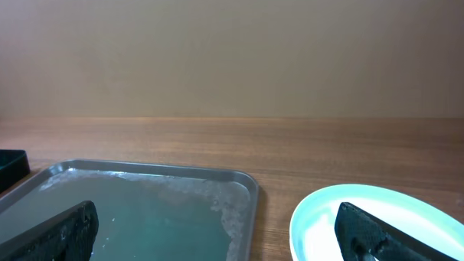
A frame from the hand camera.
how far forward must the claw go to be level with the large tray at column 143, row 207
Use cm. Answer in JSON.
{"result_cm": 20.9}
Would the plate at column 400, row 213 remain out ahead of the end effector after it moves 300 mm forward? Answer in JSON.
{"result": false}
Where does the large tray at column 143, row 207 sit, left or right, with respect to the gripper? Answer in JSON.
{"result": "left"}
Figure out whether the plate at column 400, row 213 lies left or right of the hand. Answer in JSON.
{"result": "right"}
